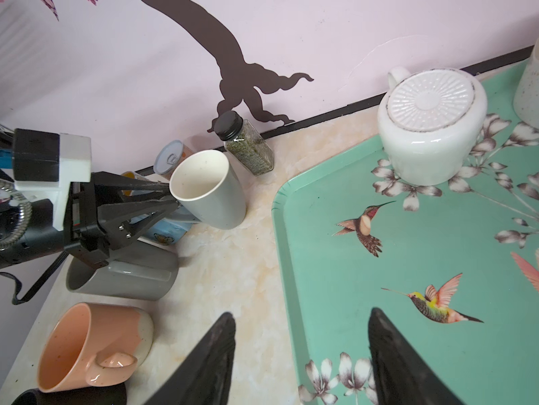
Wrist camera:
Which direction on screen, down or up, brings the pink mug @ <99, 343> to the tray @ <499, 211>? Up.
Moving the white mug @ <202, 169> horizontally to reach the pink mug @ <99, 343>: right or left? Left.
To reach the tray @ <499, 211>, which way would the pink mug @ <99, 343> need to slide across the image, right or left? Right.
Seen from the wrist camera, is moving the handle @ <101, 376> toward the white mug @ <202, 169> a move to the right or to the left? Right.
With this view, which vertical direction should the gripper go to line up with the handle @ <101, 376>? Down.
